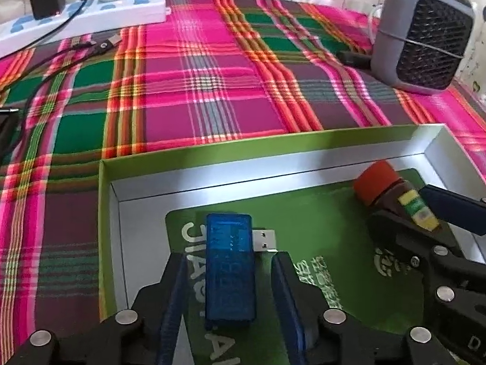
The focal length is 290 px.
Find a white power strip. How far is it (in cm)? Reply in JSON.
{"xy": [138, 7], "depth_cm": 28.4}
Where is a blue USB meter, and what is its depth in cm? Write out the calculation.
Location: (231, 279)
Edges: (206, 271), (254, 271)
Size in pixels = 254 − 206 = 48 px
Real size ≈ 2.1 cm
Distance = focal length × real size / size in pixels = 290 × 2.1 / 48 = 12.7 cm
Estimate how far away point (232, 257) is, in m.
0.126
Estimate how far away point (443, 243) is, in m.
0.101
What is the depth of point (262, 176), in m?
0.168
